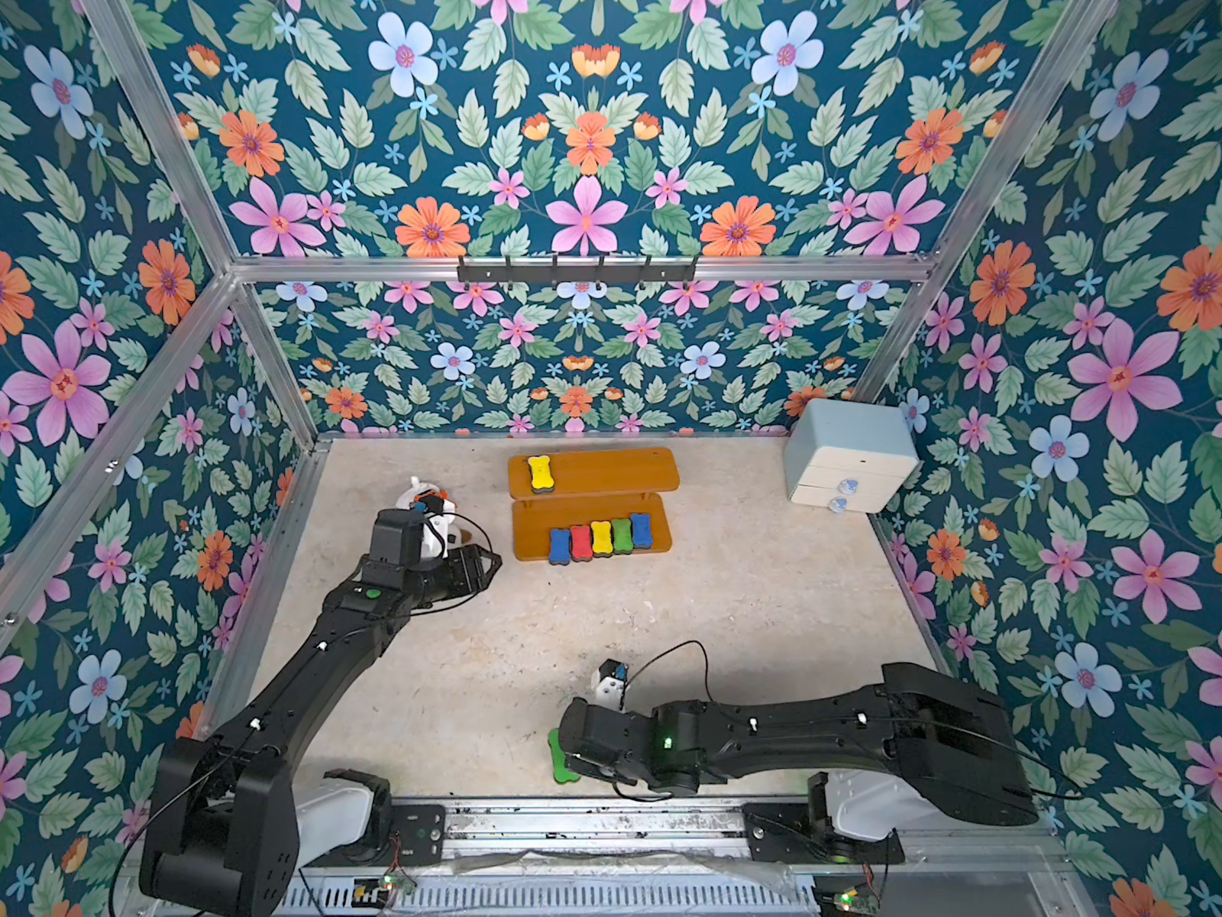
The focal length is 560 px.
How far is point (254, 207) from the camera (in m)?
0.89
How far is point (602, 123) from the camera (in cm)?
79.7
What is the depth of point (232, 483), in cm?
101.2
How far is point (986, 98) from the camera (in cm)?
77.6
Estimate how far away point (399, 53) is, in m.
0.73
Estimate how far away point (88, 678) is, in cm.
69.3
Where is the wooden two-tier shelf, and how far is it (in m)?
(612, 504), 1.091 m
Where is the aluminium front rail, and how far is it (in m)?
(497, 850), 0.747 m
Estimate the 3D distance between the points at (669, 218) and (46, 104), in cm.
81.5
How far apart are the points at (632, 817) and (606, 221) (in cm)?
89.1
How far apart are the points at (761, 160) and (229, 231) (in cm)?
84.7
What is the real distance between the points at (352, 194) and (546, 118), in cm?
32.0
